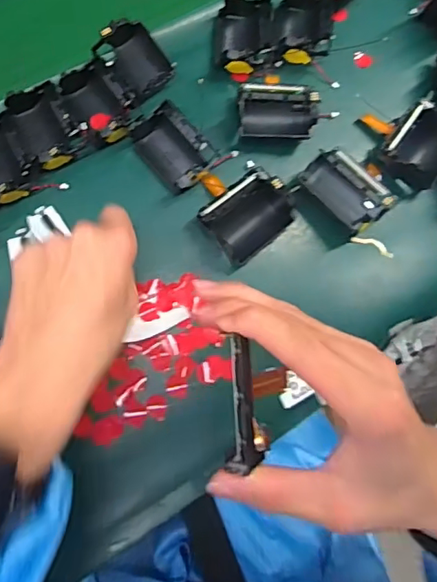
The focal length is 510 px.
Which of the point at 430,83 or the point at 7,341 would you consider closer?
the point at 7,341

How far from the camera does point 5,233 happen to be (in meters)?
0.417

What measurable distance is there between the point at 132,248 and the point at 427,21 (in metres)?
0.407

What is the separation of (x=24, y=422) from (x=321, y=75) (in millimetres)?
387

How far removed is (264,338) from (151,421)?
0.181 metres

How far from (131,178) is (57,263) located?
6.20 inches

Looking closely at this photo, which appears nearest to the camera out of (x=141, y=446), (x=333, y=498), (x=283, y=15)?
(x=333, y=498)

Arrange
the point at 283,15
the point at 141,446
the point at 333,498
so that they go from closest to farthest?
the point at 333,498 < the point at 141,446 < the point at 283,15

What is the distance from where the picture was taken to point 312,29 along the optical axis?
0.461 meters

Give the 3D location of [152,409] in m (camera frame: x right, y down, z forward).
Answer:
(-0.054, 0.080, 0.427)

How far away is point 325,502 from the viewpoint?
0.295 meters

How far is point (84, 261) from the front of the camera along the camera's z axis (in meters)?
0.311

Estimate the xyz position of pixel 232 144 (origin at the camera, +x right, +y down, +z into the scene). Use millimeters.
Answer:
(12, -138, 453)

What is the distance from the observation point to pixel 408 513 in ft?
0.994

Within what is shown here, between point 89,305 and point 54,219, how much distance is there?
0.497 feet

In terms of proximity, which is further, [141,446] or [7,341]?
[141,446]

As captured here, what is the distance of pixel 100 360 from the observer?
317mm

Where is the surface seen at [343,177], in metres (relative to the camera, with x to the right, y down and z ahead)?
(0.109, -0.107, 0.455)

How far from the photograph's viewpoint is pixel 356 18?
1.634 feet

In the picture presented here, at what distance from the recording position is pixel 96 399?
1.381 feet

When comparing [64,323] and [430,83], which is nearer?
[64,323]

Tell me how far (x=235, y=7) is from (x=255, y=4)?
23mm

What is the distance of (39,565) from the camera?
0.311m
